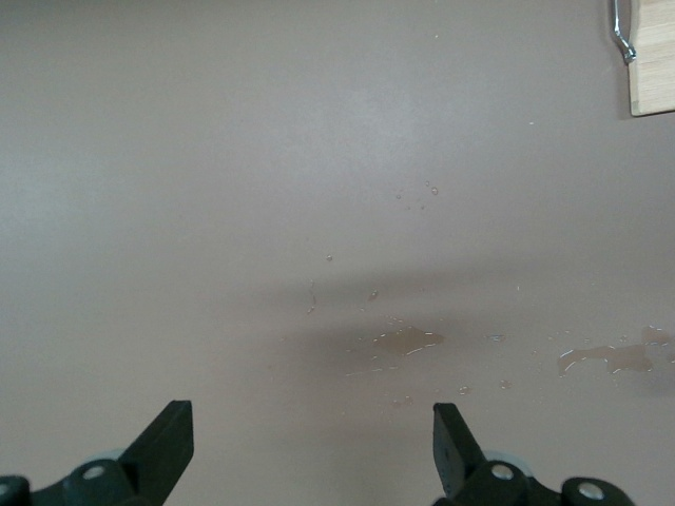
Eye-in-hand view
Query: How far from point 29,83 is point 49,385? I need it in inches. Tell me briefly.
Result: I get 16.7 inches.
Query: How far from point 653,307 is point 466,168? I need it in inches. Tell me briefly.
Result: I get 11.5 inches.
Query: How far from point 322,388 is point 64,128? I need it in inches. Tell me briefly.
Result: I get 19.3 inches.
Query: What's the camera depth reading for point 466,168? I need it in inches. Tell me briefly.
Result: It's 19.6 inches away.
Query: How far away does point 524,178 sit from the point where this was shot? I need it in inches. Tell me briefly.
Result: Looks like 19.5 inches.
